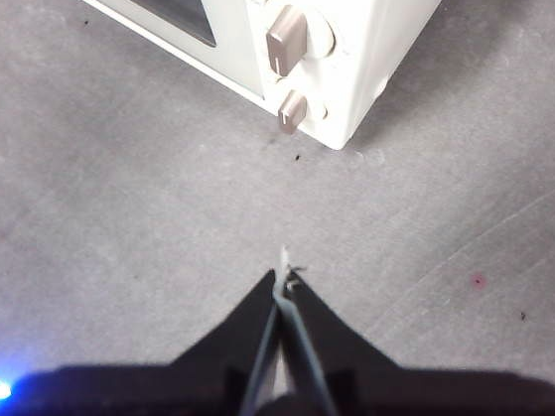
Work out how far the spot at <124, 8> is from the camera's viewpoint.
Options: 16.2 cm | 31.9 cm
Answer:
31.9 cm
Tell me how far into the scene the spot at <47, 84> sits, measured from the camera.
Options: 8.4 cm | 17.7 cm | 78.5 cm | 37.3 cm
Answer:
37.3 cm
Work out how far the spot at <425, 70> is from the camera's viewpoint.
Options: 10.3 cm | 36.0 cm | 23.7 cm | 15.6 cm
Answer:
36.0 cm
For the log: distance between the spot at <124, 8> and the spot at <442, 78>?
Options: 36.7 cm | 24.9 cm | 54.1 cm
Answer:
24.9 cm
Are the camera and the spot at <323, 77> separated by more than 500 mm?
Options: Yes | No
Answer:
No
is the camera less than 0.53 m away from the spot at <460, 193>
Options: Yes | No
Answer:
Yes
